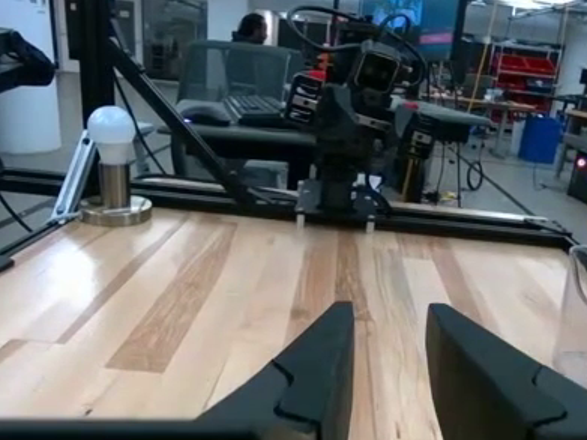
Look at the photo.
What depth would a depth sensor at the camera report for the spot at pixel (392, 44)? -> Roughly 23.7 inches.
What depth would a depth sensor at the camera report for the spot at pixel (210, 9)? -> Roughly 172.1 inches.
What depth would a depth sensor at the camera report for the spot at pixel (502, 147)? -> Roughly 201.2 inches.
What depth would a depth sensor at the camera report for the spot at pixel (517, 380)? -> Roughly 2.6 inches.
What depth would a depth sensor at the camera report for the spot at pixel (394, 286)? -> Roughly 22.4 inches.
